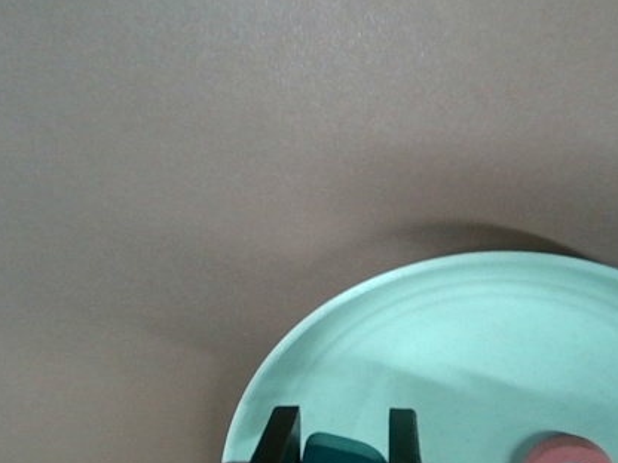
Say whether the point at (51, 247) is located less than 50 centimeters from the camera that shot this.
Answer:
yep
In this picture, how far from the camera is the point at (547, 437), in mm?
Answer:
196 millimeters
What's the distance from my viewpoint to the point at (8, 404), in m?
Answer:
0.261 meters
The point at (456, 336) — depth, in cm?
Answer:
19.7 centimeters
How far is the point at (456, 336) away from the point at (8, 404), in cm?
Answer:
19.4 centimeters
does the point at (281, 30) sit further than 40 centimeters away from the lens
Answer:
nope
